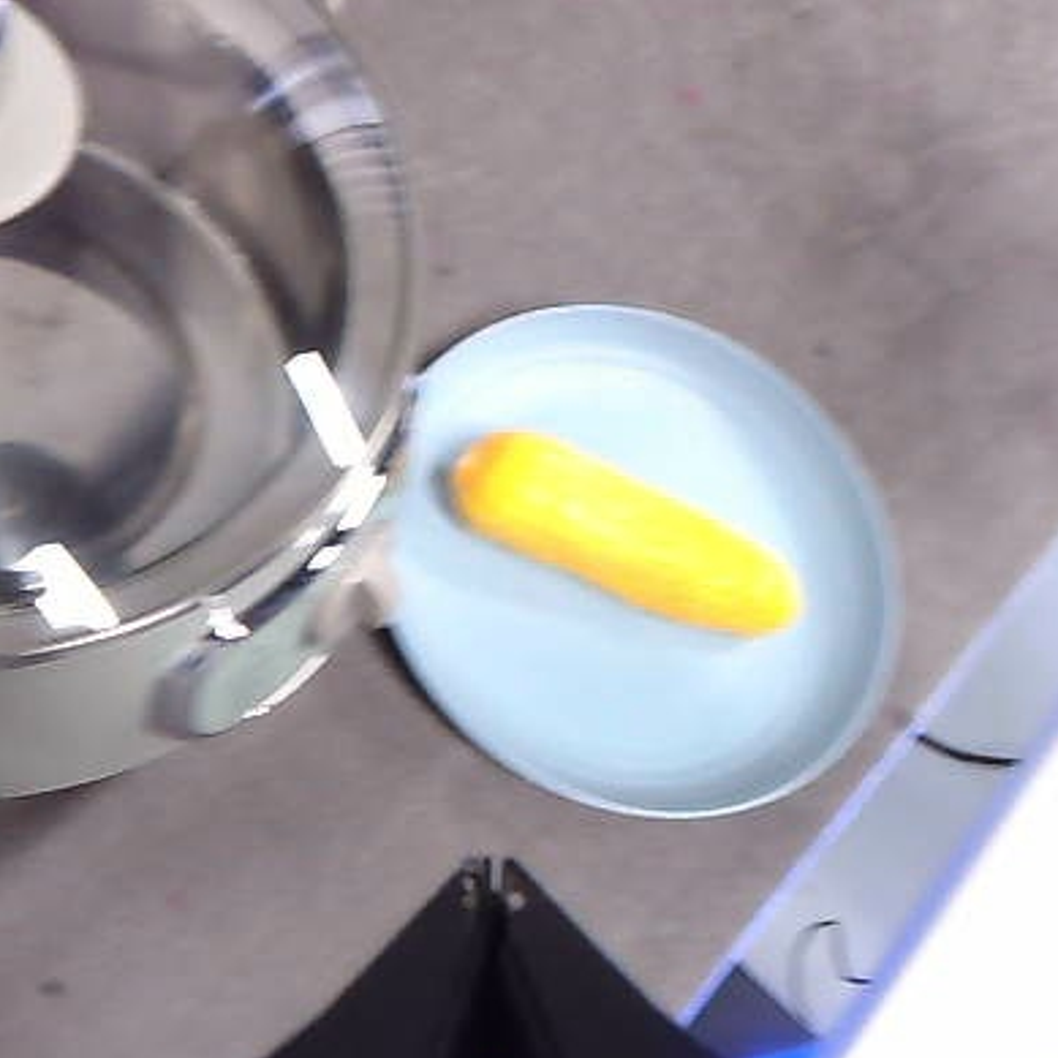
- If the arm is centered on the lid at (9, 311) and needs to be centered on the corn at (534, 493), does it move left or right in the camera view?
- Right.
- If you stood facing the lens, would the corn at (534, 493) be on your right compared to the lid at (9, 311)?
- No.
